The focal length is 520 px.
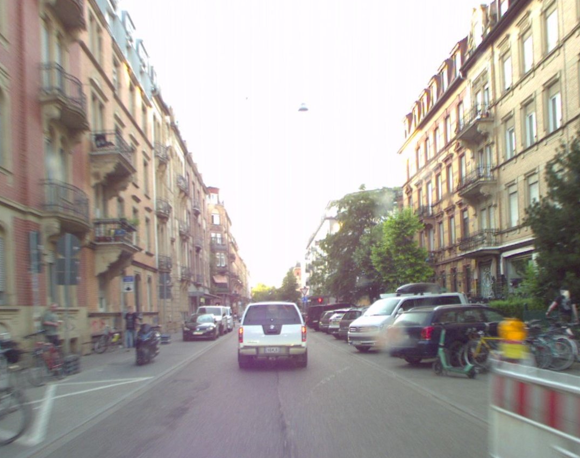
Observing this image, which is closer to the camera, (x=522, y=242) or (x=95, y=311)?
(x=95, y=311)

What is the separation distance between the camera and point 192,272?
47.9m

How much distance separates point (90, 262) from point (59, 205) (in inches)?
139

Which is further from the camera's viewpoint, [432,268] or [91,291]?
[432,268]

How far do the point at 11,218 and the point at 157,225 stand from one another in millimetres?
19345

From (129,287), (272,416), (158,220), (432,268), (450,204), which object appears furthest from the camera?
(432,268)

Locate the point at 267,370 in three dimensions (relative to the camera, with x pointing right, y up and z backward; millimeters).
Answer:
(-612, -3585, -12999)

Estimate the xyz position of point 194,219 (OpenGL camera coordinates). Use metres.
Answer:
(-9.59, 0.79, -51.17)

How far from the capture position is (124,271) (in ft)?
81.4

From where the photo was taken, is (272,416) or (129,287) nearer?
(272,416)

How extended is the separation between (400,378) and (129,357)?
33.3ft

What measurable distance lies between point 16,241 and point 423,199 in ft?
118

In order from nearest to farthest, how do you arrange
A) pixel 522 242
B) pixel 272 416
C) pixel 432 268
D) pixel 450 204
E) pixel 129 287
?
pixel 272 416 → pixel 129 287 → pixel 522 242 → pixel 450 204 → pixel 432 268

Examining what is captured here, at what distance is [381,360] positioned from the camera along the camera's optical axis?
1520cm

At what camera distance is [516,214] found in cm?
2900

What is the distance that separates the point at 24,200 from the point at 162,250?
772 inches

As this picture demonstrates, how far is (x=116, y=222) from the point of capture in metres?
20.3

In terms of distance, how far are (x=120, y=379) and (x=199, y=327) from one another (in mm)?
15653

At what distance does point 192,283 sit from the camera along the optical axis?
155ft

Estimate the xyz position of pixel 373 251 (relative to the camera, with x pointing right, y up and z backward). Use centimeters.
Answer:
(588, -178, -3845)

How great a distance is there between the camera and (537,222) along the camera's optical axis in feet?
57.5

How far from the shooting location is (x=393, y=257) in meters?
36.9

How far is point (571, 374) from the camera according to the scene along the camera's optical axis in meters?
3.34
